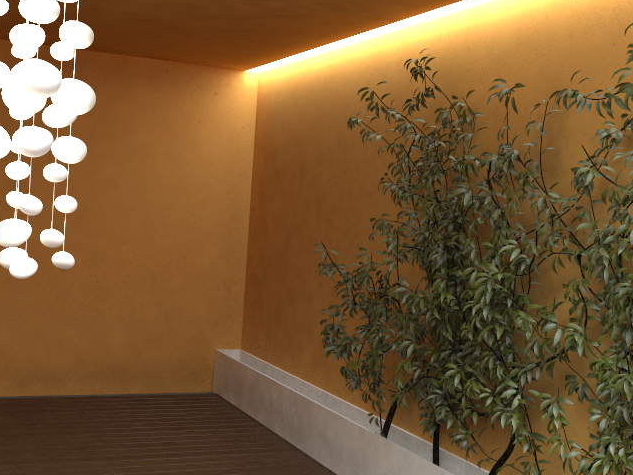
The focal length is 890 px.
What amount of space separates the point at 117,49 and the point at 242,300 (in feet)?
8.39

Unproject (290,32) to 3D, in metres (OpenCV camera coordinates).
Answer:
(-0.19, -1.45, 6.28)

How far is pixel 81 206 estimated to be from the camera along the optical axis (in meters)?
7.60

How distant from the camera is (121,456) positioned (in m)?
5.93

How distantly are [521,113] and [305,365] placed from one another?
9.99 ft

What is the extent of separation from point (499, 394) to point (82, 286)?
4.30 metres

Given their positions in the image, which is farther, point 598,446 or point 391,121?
point 391,121

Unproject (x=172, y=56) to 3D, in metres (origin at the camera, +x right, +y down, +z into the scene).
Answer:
(-1.25, -1.57, 7.61)

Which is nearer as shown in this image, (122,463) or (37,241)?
(122,463)

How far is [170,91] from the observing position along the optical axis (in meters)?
7.89

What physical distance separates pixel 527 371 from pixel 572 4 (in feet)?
6.10

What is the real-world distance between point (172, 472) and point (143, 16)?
3.05 meters

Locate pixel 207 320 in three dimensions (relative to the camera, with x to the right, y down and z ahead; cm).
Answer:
(-101, 77, 817)

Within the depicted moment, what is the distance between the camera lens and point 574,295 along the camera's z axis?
404cm

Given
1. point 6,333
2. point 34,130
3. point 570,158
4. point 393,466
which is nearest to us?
point 34,130

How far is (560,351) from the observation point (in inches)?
165

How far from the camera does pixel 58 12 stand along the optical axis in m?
2.60

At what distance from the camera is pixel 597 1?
4303 mm

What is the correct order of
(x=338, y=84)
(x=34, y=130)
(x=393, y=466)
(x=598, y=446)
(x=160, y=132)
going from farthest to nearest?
(x=160, y=132) → (x=338, y=84) → (x=393, y=466) → (x=598, y=446) → (x=34, y=130)

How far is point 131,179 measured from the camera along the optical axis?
7.78m

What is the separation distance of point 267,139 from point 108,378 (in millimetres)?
2561

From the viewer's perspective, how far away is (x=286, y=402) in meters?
6.72

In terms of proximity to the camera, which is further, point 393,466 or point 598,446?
point 393,466
